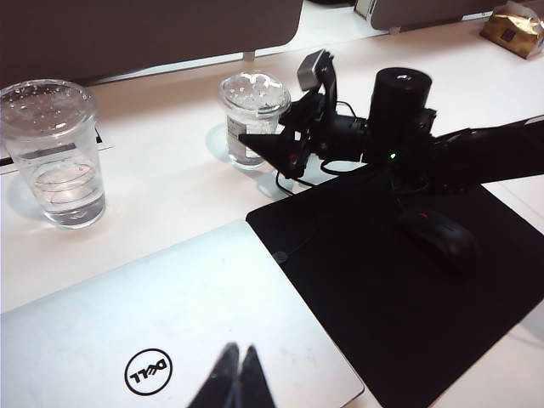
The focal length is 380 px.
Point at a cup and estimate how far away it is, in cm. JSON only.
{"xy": [48, 133], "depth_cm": 34.6}
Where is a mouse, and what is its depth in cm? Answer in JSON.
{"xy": [426, 224], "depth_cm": 50.0}
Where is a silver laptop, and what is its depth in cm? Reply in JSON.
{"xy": [80, 346], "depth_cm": 34.8}
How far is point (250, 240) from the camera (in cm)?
45.3
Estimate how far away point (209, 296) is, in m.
0.399
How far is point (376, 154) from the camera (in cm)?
47.9
